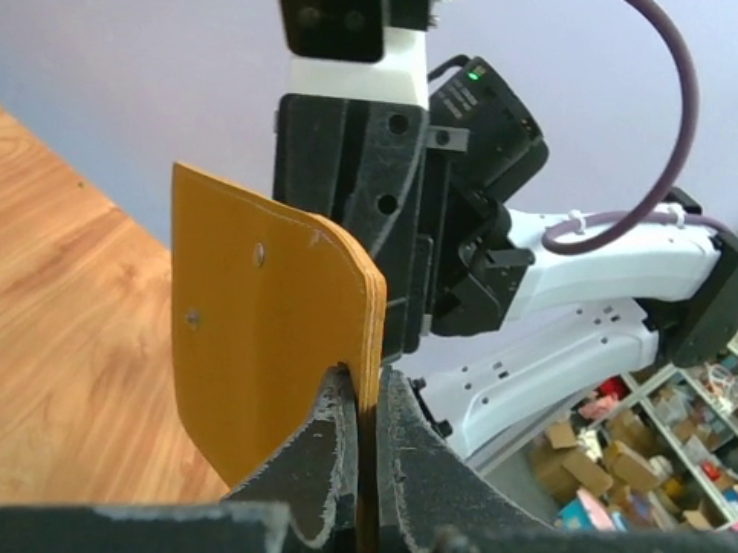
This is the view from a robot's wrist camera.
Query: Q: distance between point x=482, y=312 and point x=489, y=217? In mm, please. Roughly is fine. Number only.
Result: 58
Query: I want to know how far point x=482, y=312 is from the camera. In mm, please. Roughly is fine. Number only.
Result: 391
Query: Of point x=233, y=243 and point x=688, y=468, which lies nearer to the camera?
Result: point x=233, y=243
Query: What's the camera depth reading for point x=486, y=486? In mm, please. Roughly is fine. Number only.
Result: 82
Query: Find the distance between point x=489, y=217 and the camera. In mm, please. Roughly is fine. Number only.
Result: 371
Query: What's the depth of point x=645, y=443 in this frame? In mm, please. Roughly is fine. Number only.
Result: 4752
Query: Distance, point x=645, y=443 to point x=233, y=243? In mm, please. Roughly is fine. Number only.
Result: 5158
